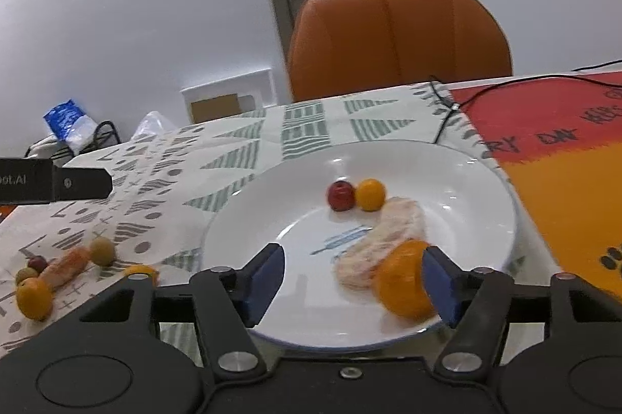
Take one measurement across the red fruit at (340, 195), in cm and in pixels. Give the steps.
True size ≈ 2.4 cm
Edges: (340, 180), (341, 211)
Apparent size = √((341 - 340)² + (211 - 180)²) = 31 px
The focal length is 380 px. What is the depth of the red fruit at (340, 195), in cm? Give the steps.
Distance from the camera = focal length × true size / apparent size = 380 × 2.4 / 31 = 29.4 cm
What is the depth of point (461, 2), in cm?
76.5
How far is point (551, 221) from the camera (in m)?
0.260
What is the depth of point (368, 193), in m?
0.287
